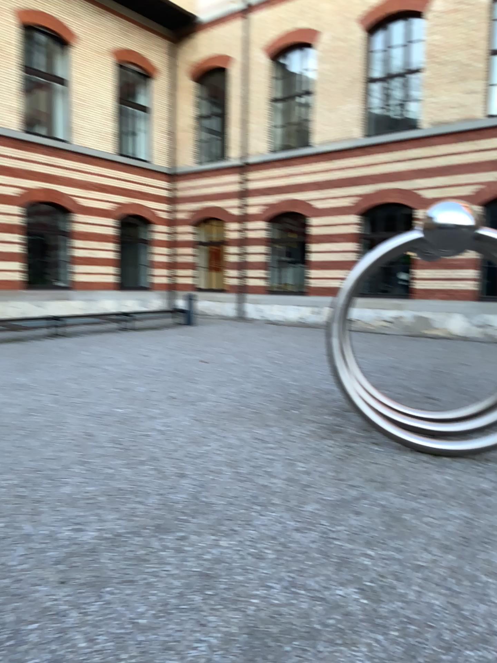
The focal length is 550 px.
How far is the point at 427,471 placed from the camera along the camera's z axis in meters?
4.35

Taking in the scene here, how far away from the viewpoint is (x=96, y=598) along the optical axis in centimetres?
260

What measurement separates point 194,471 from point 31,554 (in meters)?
1.47

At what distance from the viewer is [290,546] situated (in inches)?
123

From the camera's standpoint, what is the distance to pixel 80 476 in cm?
405

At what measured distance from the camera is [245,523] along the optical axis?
338 cm

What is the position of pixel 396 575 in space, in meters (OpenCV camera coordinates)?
(0.77, 1.31, 2.85)

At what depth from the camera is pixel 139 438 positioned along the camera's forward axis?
494 cm

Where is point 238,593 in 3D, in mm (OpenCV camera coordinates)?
(-45, 1312, 2670)

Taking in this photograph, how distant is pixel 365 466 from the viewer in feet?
14.6

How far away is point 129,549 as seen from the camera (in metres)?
3.04

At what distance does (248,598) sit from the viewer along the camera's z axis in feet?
8.65

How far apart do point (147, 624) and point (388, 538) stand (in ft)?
4.94

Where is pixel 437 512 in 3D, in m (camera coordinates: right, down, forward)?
(1.25, 1.24, 3.59)
